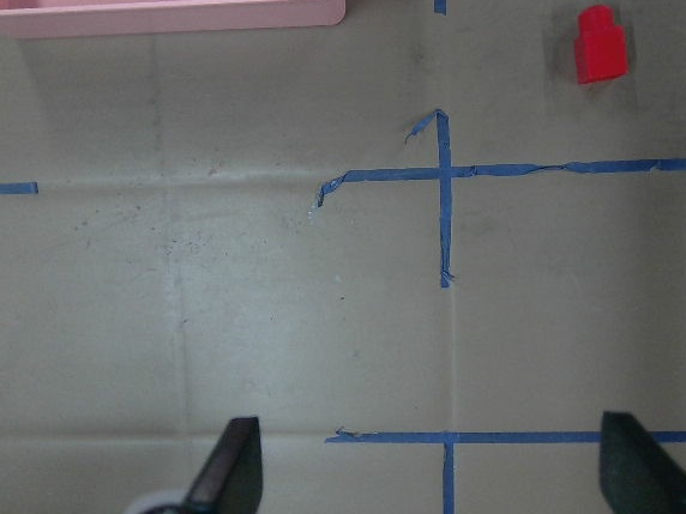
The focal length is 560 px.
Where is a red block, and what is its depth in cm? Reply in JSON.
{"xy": [601, 43], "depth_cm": 43.8}
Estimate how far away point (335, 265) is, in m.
0.50
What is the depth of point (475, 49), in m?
0.47
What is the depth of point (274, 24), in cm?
46.1
